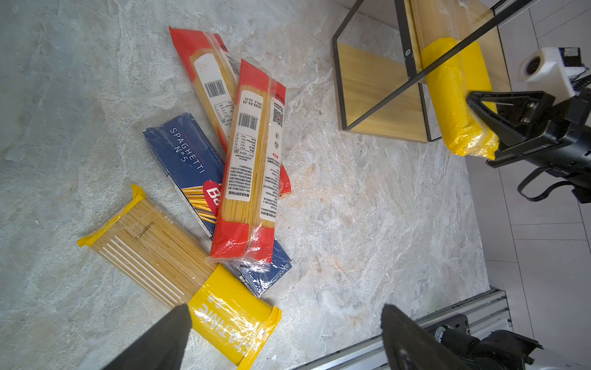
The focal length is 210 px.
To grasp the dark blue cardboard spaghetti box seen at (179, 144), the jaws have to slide left.
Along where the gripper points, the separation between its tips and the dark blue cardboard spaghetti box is 22.0 centimetres.
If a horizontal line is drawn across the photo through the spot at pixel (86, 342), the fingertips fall above it.
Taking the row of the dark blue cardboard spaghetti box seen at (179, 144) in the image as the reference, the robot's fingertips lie below it.
